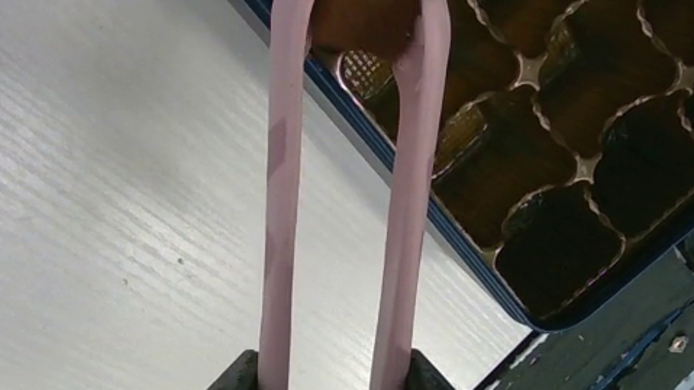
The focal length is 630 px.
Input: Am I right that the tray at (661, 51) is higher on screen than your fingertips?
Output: yes
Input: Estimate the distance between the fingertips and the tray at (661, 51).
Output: 14.8 cm
